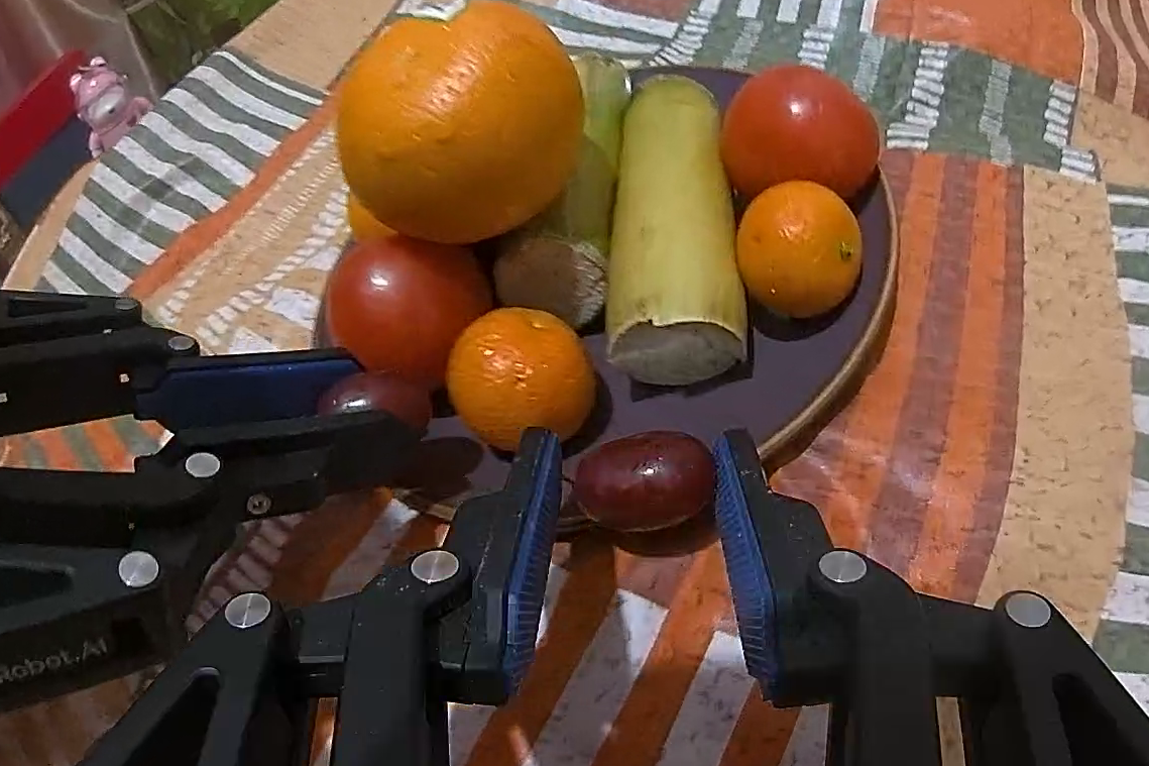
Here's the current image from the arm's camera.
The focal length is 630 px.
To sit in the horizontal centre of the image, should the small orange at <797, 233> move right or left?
Left

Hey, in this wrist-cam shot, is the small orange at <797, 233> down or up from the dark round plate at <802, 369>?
Up

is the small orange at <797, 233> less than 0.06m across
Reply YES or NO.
YES

